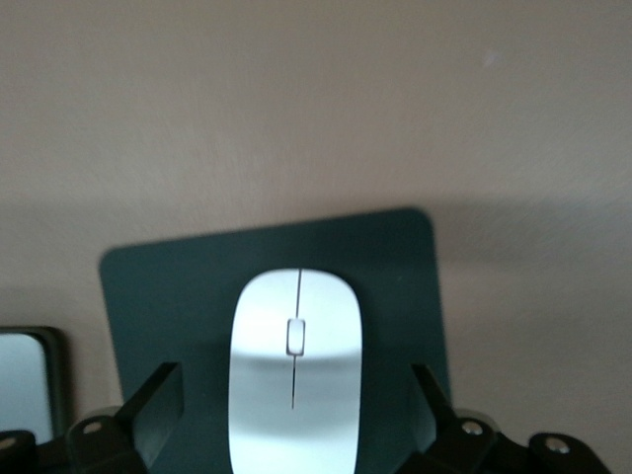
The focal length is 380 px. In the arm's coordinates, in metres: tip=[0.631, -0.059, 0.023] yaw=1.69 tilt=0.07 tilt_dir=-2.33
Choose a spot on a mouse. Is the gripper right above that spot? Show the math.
Mouse: at (294, 372)
Where the gripper would land: (295, 385)
Gap right in the picture: about 0.001 m
Gap up in the picture: about 0.006 m
Picture right, in the arm's axes = (cos(yaw), sin(yaw)) = (cos(1.69), sin(1.69)) = (-0.119, 0.993)
Picture up, in the arm's axes = (-sin(yaw), cos(yaw)) = (-0.993, -0.119)
Move = gap right * picture right + gap up * picture up = 0.001 * (-0.119, 0.993) + 0.006 * (-0.993, -0.119) = (-0.006, 0.000) m
New position = tip + move = (0.631, -0.059) + (-0.006, 0.000) = (0.625, -0.059) m
Length of the move = sqrt((-0.006)^2 + 0.000^2) = 0.006 m
Lined up (within 0.02 m)? 0.006 < 0.02, so yes
